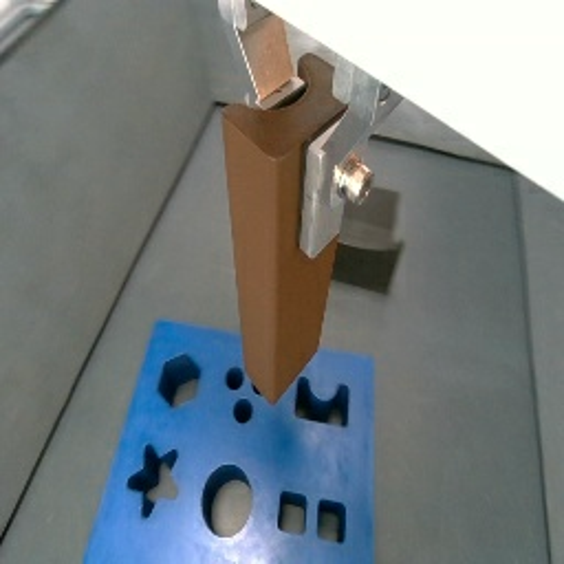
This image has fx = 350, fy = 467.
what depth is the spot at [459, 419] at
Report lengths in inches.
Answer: The camera is separated from the spot at [459, 419] by 14.4 in.
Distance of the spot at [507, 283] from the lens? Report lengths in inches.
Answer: The scene depth at the spot at [507, 283] is 17.4 in.
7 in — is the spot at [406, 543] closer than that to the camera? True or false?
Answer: false
